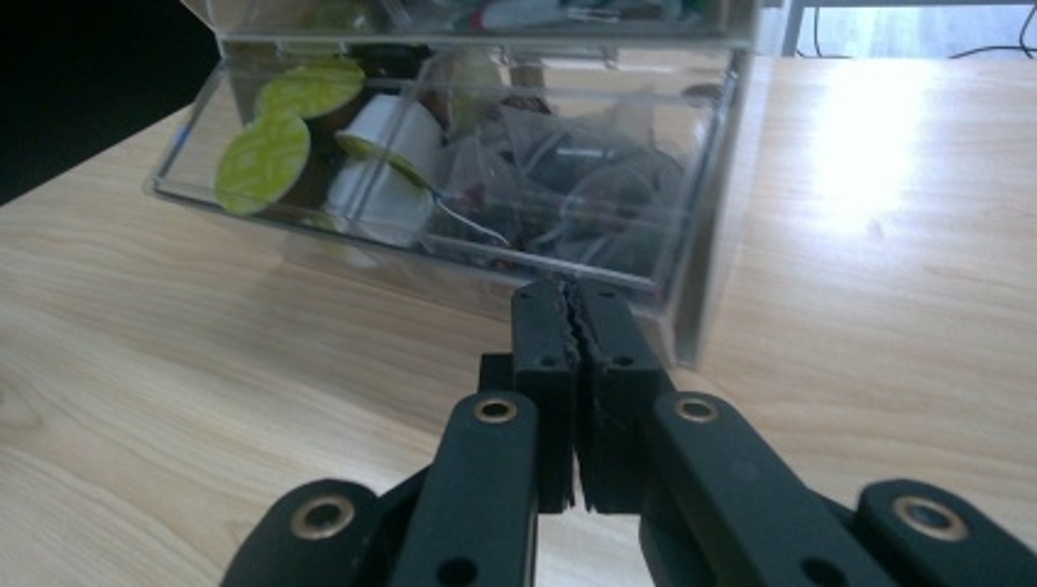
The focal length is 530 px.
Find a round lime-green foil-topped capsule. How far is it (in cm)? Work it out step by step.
Pixel: (265, 157)
Opposite edges: (222, 205), (305, 122)
Size in pixels = √((305 - 222)² + (205 - 122)²) = 117 px
Actual size ≈ 5.3 cm
Distance = focal length × actual size / size in pixels = 530 × 5.3 / 117 = 24.0 cm
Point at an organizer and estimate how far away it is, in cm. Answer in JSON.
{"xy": [478, 147], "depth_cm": 24.4}
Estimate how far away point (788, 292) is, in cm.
26.1
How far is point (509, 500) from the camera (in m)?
0.056
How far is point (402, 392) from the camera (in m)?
0.249
